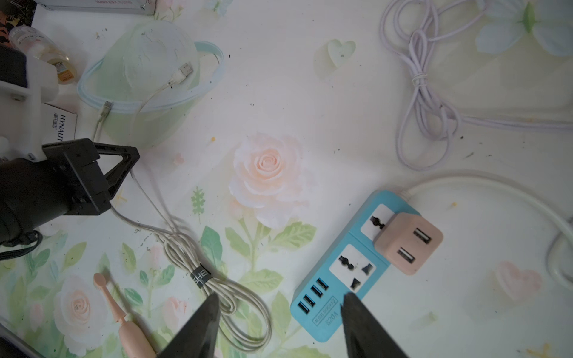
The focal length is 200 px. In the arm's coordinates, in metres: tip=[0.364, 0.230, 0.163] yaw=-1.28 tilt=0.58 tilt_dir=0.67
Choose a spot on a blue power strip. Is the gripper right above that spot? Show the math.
Blue power strip: at (338, 285)
Spot straight below the gripper: (312, 241)
Offset right in the picture ≈ 0.029 m
Offset up in the picture ≈ -0.035 m
Picture right, in the arm's axes = (cos(yaw), sin(yaw)) = (cos(-1.28), sin(-1.28)) = (0.287, -0.958)
Picture up, in the arm's axes = (-sin(yaw), cos(yaw)) = (0.958, 0.287)
Move = offset right * picture right + offset up * picture up = 0.029 * (0.287, -0.958) + (-0.035) * (0.958, 0.287) = (-0.025, -0.038) m
Target = tip + move = (0.364, 0.230) + (-0.025, -0.038) = (0.339, 0.192) m
Distance to move = sqrt((-0.025)^2 + (-0.038)^2) = 0.045 m
Lined up (within 0.02 m)? 0.045 >= 0.02, so no
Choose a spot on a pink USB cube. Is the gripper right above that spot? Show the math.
Pink USB cube: at (407, 243)
Spot straight below the gripper: (312, 241)
Offset right in the picture ≈ 0.081 m
Offset up in the picture ≈ 0.015 m
Picture right, in the arm's axes = (cos(yaw), sin(yaw)) = (cos(-1.28), sin(-1.28)) = (0.287, -0.958)
Picture up, in the arm's axes = (-sin(yaw), cos(yaw)) = (0.958, 0.287)
Move = offset right * picture right + offset up * picture up = 0.081 * (0.287, -0.958) + 0.015 * (0.958, 0.287) = (0.038, -0.073) m
Target = tip + move = (0.364, 0.230) + (0.038, -0.073) = (0.402, 0.157) m
Distance to move = sqrt(0.038^2 + (-0.073)^2) = 0.082 m
Lined up (within 0.02 m)? 0.082 >= 0.02, so no
